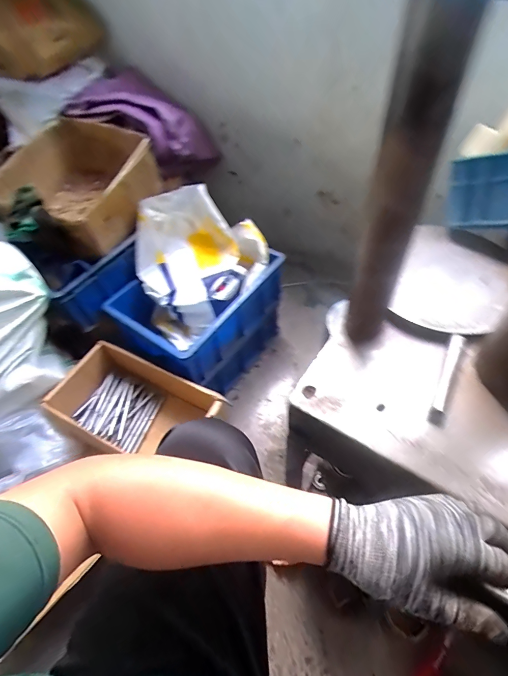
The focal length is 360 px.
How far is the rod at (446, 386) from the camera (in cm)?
52.7
